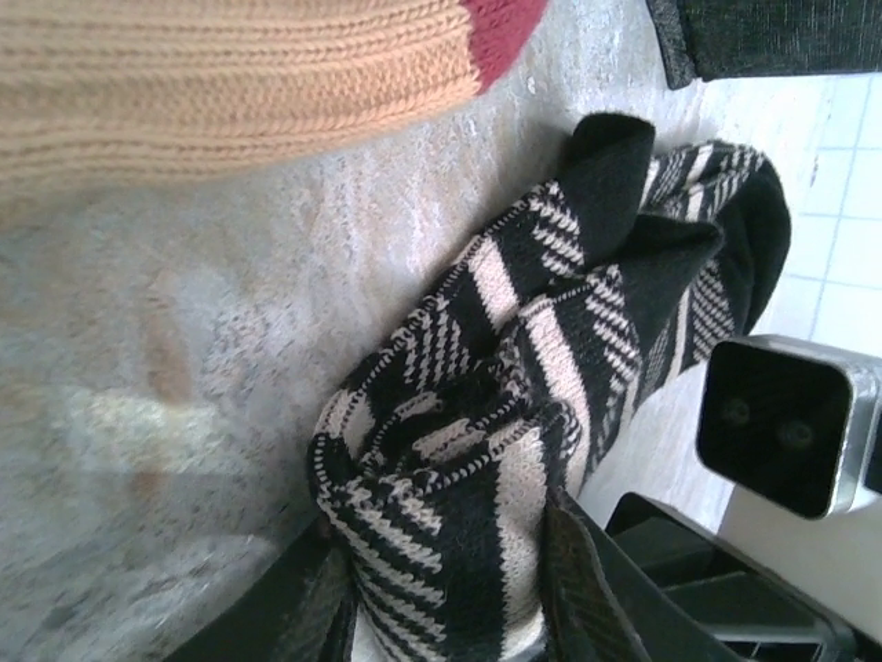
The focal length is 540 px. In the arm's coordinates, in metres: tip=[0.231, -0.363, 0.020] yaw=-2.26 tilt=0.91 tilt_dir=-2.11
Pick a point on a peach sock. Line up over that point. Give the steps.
Peach sock: pixel (208, 83)
Where the gripper would land: (385, 487)
Error right in the image ≈ -0.031 m
Error up in the image ≈ 0.069 m
Image right, in the arm's axes = (cos(yaw), sin(yaw)) = (cos(-2.26), sin(-2.26)) = (-0.636, -0.772)
Image up, in the arm's axes = (-sin(yaw), cos(yaw)) = (0.772, -0.636)
Move = error right × image right + error up × image up = -0.031 × (-0.636, -0.772) + 0.069 × (0.772, -0.636) = (0.073, -0.020) m
Target = tip + move = (0.231, -0.363) + (0.073, -0.020) = (0.304, -0.383) m
Distance to move = √(0.073² + (-0.020)²) = 0.076 m
Lined up to begin with (within 0.02 m)? 0.076 ≥ 0.02, so no
